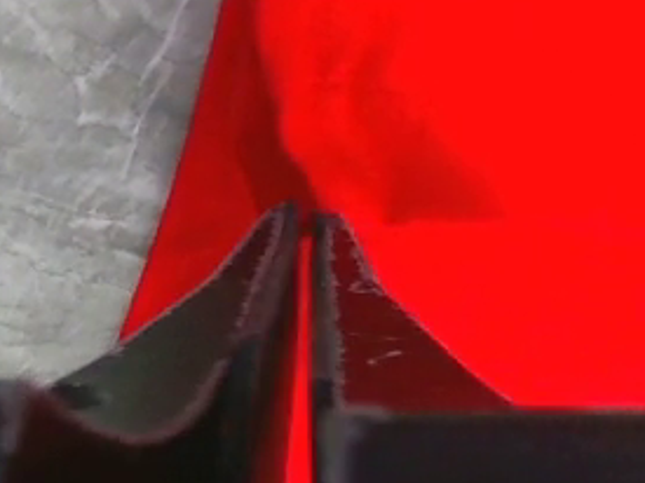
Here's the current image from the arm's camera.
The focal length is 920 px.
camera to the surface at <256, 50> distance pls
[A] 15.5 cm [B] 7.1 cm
[A] 15.5 cm

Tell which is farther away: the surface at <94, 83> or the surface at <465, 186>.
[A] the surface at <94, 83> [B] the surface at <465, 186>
[B] the surface at <465, 186>

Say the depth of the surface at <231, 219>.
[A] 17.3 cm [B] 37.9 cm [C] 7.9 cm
[A] 17.3 cm

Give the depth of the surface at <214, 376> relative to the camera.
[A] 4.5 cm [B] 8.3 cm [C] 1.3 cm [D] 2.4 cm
[B] 8.3 cm

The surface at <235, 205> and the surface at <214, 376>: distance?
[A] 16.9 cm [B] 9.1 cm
[B] 9.1 cm

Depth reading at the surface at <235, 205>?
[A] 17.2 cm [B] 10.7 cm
[A] 17.2 cm

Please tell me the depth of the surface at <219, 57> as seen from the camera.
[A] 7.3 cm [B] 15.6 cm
[B] 15.6 cm

